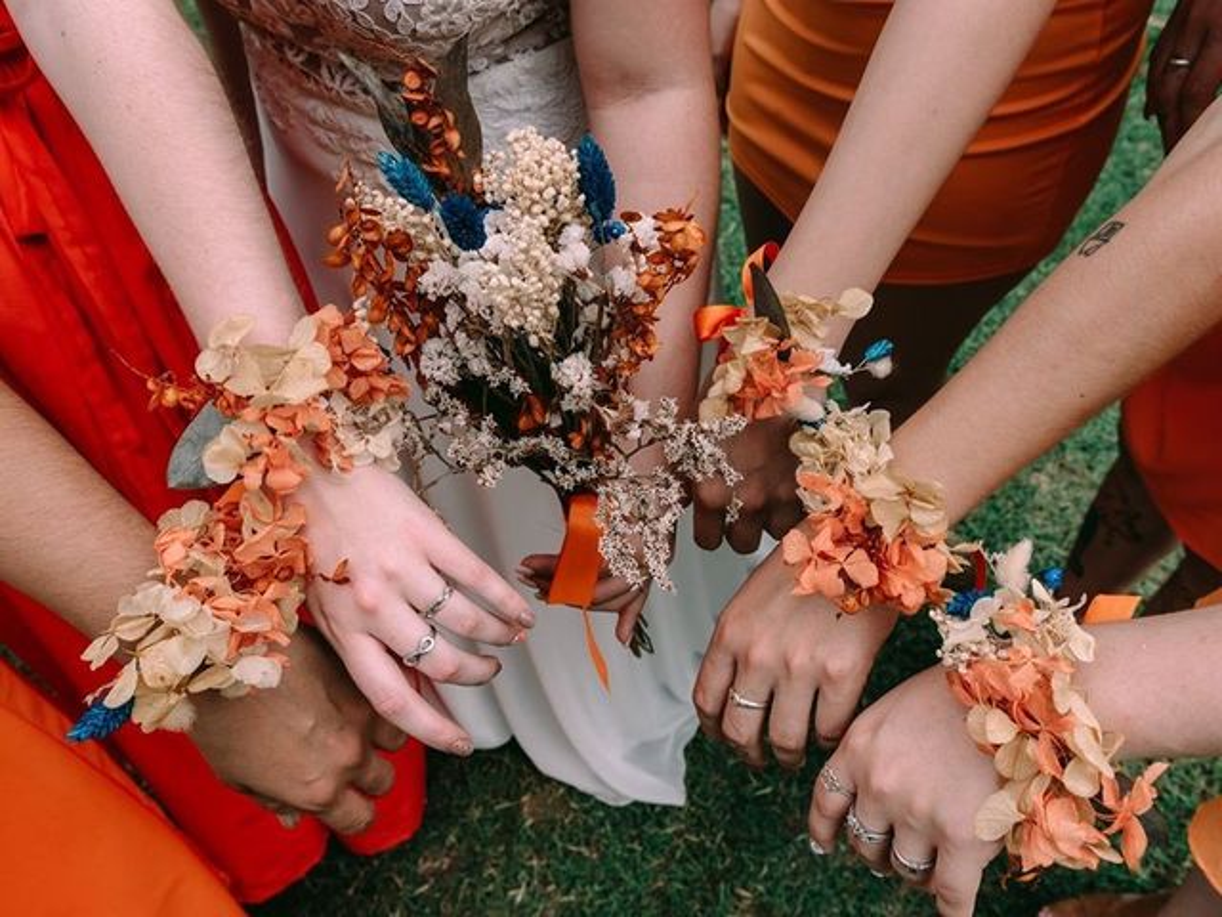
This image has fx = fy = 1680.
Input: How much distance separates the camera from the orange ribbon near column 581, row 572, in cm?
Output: 109.6 centimeters.
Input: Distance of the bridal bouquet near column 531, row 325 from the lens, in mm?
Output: 891 millimeters.
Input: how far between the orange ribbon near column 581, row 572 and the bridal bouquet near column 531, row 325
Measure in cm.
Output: 25.2 centimeters.
